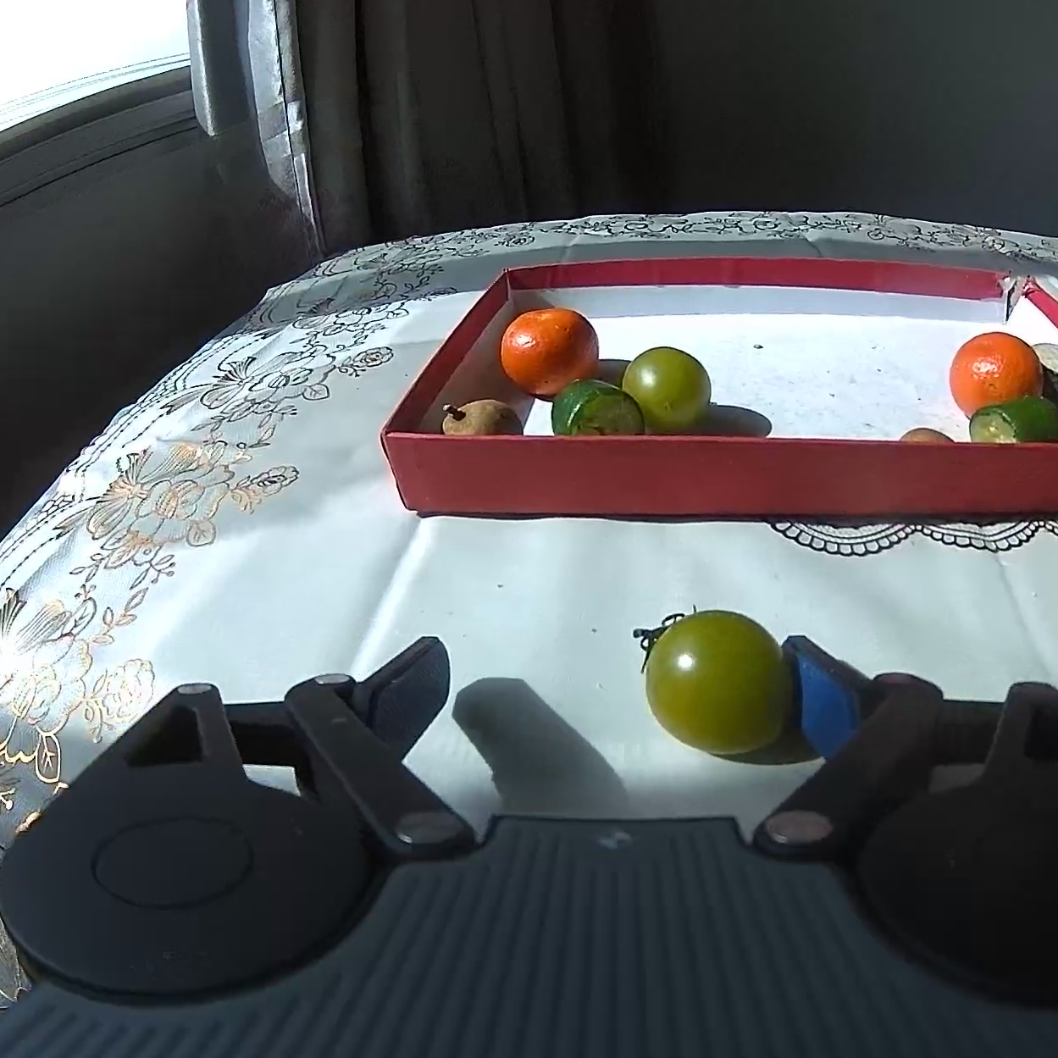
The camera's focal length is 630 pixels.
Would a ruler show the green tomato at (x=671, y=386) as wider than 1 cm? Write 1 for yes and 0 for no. 1
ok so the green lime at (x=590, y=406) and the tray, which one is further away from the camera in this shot The tray
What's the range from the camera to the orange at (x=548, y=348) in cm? Roughly 26.8 cm
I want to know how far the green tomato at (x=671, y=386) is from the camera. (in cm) Roughly 23.3 cm
